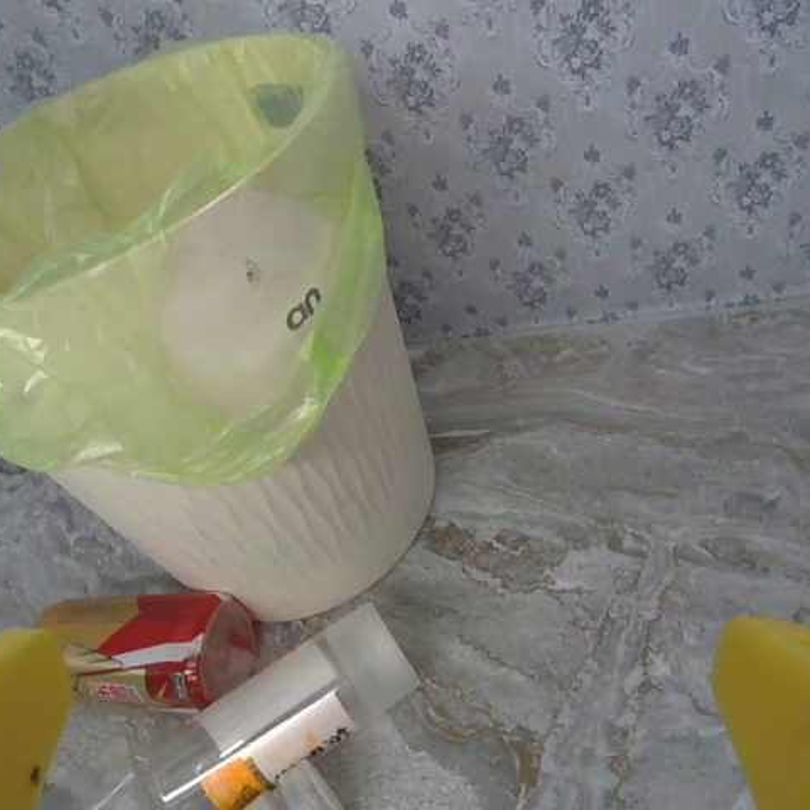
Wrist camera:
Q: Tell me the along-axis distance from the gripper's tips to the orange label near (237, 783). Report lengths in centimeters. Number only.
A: 16.1
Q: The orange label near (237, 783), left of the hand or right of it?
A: left
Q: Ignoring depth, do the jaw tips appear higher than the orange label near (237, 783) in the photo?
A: yes
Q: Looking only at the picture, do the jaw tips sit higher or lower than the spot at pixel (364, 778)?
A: higher
